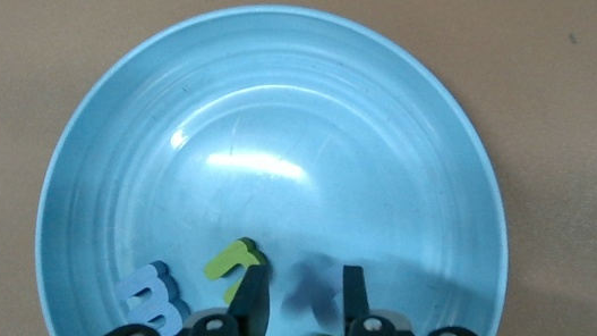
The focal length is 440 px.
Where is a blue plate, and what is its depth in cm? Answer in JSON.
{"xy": [283, 127], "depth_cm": 20.2}
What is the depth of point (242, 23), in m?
0.189
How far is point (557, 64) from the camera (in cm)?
19.2
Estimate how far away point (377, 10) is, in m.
0.204
